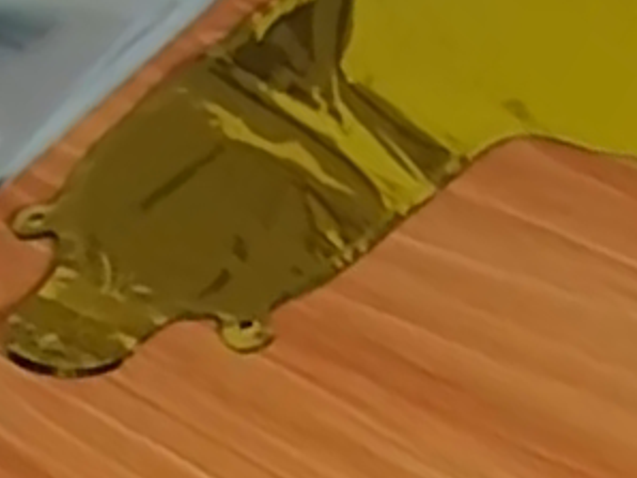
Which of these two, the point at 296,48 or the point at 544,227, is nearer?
the point at 544,227

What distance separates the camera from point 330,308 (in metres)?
0.43

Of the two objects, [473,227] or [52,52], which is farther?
[52,52]

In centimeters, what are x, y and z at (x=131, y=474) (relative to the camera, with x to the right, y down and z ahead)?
(-5.2, 6.6, 39.9)

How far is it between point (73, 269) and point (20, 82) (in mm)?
96

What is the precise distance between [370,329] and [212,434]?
2.25 inches

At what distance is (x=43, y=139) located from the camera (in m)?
0.49

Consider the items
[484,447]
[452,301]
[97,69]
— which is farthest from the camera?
[97,69]

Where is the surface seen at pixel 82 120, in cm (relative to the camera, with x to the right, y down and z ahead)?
(-8.4, -4.3, 50.5)

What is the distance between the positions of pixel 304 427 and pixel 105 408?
0.194 feet

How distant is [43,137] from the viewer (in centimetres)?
49.5

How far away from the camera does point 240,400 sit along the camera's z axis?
1.341 feet

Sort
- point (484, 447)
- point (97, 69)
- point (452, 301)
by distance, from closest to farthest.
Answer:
point (484, 447), point (452, 301), point (97, 69)

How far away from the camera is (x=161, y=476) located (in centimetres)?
39.8

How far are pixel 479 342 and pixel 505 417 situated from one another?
0.03 m

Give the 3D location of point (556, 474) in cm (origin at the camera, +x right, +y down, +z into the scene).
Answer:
(6.4, 6.4, 37.5)

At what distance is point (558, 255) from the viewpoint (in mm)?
431

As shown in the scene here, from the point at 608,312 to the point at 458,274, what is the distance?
4.9 centimetres

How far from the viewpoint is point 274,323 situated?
427 mm

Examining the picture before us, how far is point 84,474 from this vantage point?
400 mm

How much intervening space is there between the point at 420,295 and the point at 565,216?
5.7cm

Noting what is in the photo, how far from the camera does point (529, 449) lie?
383mm
